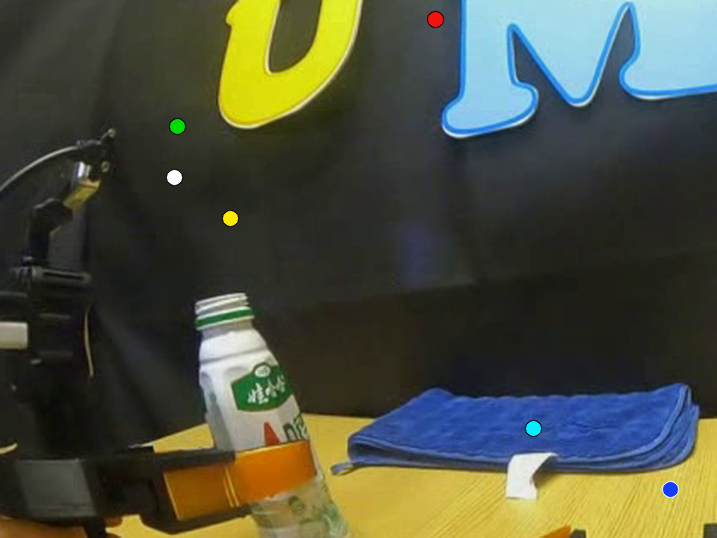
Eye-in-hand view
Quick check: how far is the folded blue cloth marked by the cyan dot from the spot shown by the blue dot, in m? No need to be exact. 0.18
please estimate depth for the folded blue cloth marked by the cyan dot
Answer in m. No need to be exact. 0.49
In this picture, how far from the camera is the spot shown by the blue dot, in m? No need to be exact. 0.32
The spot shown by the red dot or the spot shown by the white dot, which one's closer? spot shown by the red dot
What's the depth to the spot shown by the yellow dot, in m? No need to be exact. 0.75
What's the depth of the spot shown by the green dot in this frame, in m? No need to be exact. 0.77
